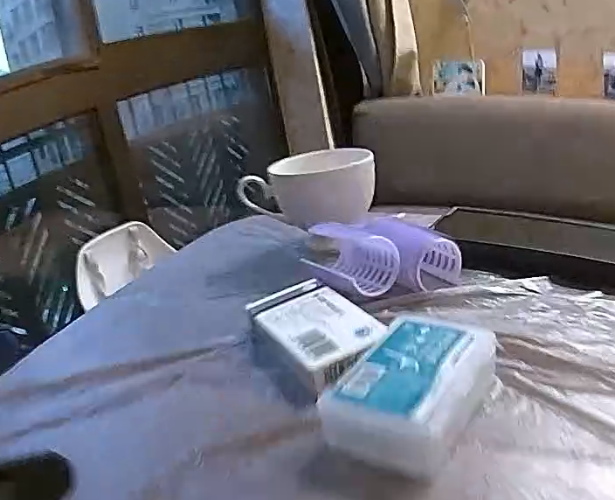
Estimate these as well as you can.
depth difference (the white cup at <321, 182> farther than pixel <138, 411>):
12.5 cm
further back: the bench at <525, 156> or the white box at <312, 336>:
The bench
farther target (pixel <140, 492>, pixel <569, 132>):
Pixel <569, 132>
pixel <552, 307> compared to pixel <136, 285>, nearer:
Pixel <552, 307>
pixel <247, 26> distance from viewpoint:
168.6 cm
